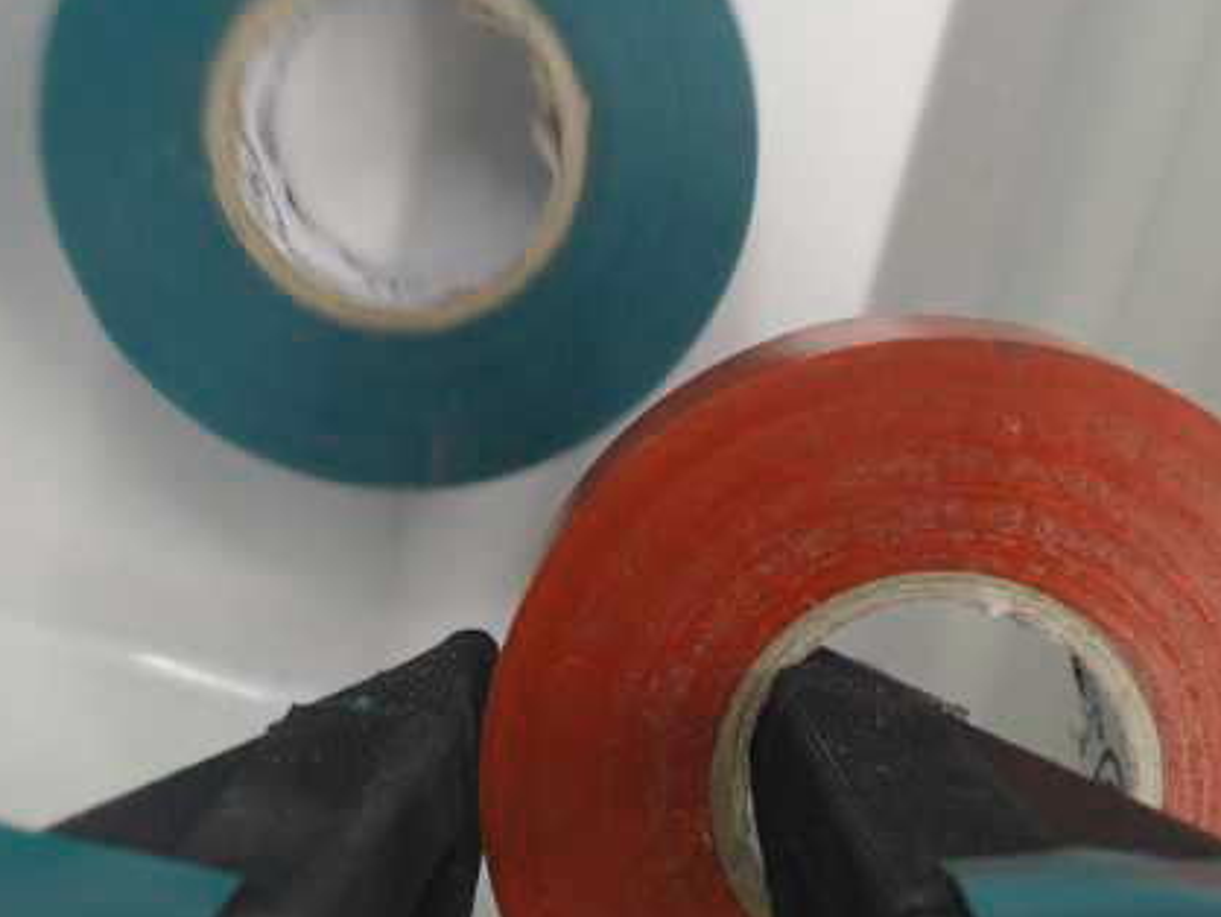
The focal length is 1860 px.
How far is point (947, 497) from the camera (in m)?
0.123
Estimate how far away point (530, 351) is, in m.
0.187
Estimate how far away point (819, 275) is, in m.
0.203
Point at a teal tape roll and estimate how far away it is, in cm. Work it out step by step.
Position in the image: (343, 401)
Opposite edges: (51, 202), (749, 202)
Size in pixels = 749 - 51 = 698 px
True size ≈ 6.9 cm
Depth = focal length × true size / size in pixels = 1860 × 6.9 / 698 = 18.4 cm
